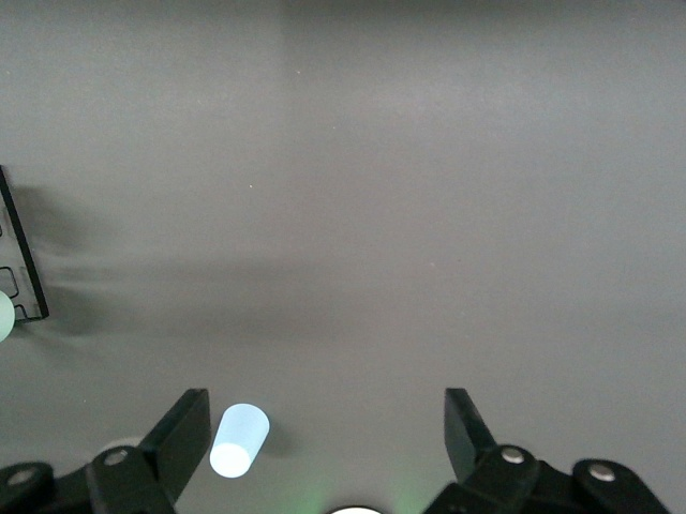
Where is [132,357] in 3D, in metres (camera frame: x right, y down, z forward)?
(-0.326, 0.151, 0.629)

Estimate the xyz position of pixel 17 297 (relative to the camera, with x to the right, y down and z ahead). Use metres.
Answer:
(-0.485, 0.057, 0.606)

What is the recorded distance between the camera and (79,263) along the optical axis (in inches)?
23.30

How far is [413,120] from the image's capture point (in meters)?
0.528

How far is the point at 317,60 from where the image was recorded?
51.2 cm

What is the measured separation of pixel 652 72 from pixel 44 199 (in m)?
0.810

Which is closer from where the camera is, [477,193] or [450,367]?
[477,193]

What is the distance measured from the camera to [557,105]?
0.519 m

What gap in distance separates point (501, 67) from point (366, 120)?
6.99 inches

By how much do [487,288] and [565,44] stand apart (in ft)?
1.059

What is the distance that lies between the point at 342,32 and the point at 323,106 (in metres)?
0.089

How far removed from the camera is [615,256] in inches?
22.39

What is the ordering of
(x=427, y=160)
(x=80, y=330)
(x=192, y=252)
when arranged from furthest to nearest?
(x=80, y=330), (x=192, y=252), (x=427, y=160)

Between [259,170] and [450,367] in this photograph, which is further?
[450,367]

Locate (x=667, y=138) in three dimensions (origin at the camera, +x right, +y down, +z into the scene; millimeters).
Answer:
(411, -154, 526)

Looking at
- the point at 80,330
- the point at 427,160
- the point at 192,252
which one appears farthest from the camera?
the point at 80,330

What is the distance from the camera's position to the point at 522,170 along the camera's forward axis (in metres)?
0.542

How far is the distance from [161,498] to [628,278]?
2.155 ft

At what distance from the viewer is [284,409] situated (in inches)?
25.47

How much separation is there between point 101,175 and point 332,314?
0.370 meters

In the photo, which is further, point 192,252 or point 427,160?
point 192,252

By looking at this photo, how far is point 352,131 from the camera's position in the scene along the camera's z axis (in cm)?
53.4

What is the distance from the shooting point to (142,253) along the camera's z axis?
23.02 inches
